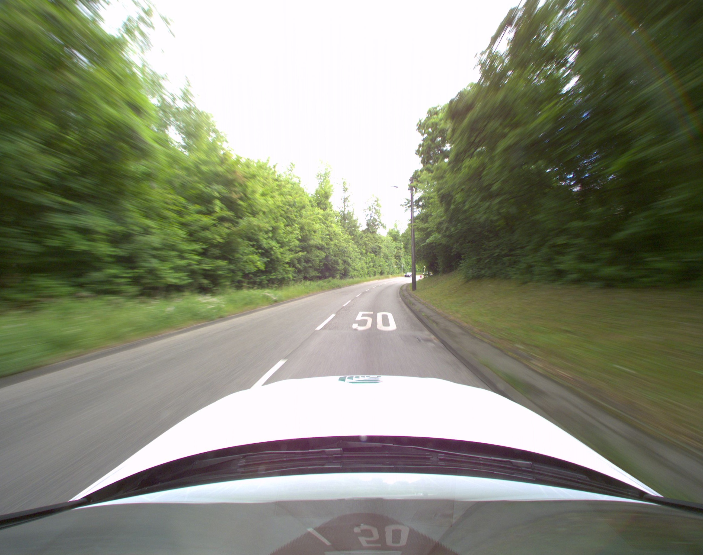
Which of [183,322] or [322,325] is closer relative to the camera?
[183,322]

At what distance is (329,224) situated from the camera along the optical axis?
31807 mm

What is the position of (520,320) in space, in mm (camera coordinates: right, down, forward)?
(3907, 1043, 6274)

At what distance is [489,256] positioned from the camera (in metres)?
12.6

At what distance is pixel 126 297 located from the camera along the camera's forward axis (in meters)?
7.48

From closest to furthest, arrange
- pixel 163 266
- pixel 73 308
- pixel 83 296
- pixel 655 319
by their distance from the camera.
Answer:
pixel 655 319 < pixel 73 308 < pixel 83 296 < pixel 163 266

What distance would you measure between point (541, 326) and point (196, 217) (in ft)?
35.6

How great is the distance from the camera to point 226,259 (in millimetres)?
13747

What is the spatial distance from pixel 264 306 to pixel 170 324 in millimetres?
5286

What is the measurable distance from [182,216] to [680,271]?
13255 millimetres

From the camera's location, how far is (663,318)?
4014 millimetres

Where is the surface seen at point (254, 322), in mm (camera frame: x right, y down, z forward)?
(-3380, 1518, 8758)

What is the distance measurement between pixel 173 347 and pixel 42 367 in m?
1.83

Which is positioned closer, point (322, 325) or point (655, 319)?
point (655, 319)

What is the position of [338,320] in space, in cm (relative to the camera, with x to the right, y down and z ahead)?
(-63, 157, 925)

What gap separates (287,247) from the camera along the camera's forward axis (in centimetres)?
1748

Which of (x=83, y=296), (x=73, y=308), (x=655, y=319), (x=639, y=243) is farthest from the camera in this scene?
(x=83, y=296)

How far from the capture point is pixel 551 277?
303 inches

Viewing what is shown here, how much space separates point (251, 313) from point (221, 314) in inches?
63.6

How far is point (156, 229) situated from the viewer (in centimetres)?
825

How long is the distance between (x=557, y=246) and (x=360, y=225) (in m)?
51.8

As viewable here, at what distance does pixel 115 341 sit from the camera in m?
5.32
